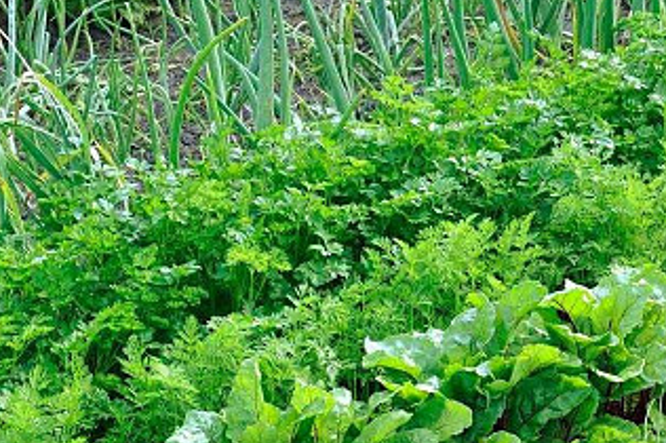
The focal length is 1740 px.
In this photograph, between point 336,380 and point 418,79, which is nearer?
point 336,380

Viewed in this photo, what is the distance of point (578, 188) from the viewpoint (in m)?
3.34

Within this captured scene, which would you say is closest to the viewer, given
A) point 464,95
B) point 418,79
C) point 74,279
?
point 74,279

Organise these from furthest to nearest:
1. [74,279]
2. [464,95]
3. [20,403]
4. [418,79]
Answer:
[418,79] > [464,95] > [74,279] > [20,403]

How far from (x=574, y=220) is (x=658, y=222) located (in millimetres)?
165

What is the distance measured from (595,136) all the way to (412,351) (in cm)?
94

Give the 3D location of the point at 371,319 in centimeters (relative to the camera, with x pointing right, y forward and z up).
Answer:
(7, 300, -17)

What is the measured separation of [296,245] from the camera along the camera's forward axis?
11.1 feet

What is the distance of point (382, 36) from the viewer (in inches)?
174

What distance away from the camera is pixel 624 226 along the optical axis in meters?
3.28

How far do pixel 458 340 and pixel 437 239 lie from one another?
1.06 ft

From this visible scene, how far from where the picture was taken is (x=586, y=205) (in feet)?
10.8

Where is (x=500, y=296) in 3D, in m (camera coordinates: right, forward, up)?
(0.28, 2.93, -0.13)

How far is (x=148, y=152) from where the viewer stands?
4452 mm

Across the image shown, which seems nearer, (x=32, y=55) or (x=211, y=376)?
(x=211, y=376)

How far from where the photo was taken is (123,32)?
546cm

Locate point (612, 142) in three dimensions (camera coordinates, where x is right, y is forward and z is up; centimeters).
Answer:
(57, 356, 16)

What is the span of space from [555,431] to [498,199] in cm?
72

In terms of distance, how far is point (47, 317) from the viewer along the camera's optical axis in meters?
3.06

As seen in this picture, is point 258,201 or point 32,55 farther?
point 32,55

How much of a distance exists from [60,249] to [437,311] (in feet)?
2.27

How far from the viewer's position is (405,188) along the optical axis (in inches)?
135

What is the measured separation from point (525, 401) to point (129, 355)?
646mm
